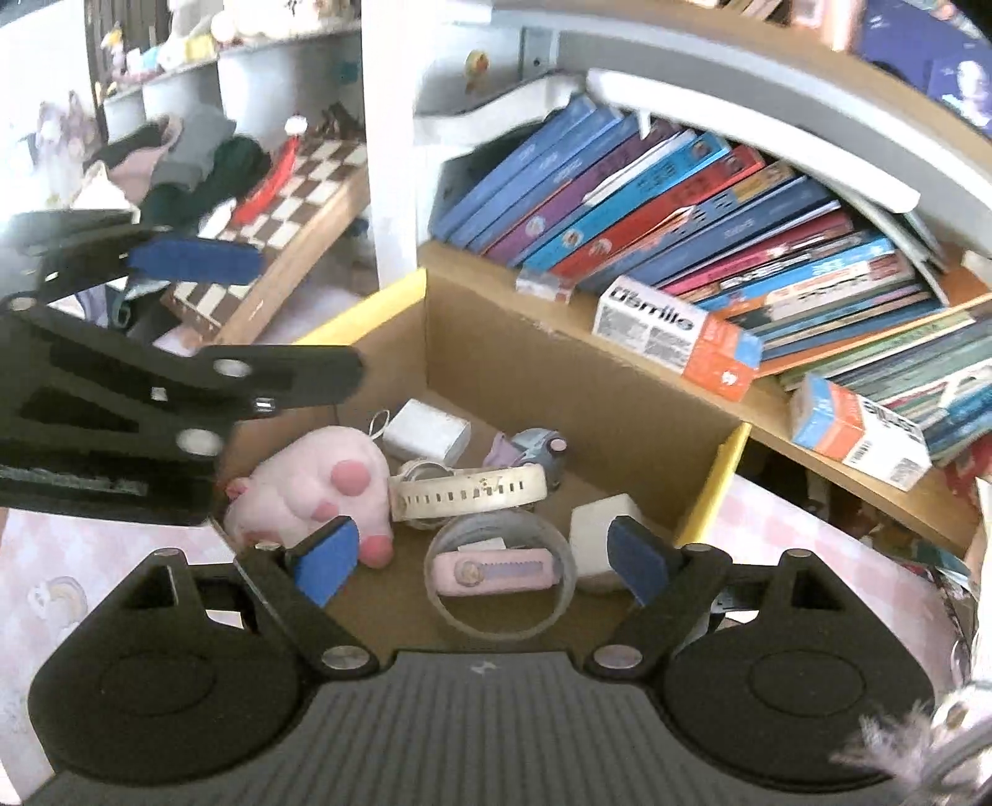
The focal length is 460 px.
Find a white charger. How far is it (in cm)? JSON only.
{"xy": [428, 430], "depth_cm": 33.1}
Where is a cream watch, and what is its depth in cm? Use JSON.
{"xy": [470, 489], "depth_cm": 24.1}
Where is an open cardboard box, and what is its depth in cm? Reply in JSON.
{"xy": [514, 378], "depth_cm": 31.8}
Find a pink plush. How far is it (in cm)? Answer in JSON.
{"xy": [309, 489], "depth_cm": 23.9}
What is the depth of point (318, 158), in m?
0.451
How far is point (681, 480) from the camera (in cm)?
26.7
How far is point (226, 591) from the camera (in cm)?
7.6
